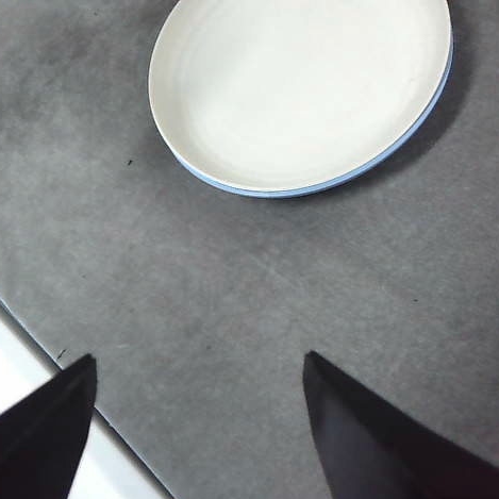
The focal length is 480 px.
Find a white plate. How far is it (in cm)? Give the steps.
Location: (301, 89)
Endpoints: (149, 98), (438, 98)
Apparent size = 438 − 149 = 289 px
True size ≈ 19.6 cm
Depth = focal length × true size / apparent size = 480 × 19.6 / 289 = 32.6 cm
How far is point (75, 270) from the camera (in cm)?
37.2
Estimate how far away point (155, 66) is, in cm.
37.2
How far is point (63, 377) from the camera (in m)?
0.11
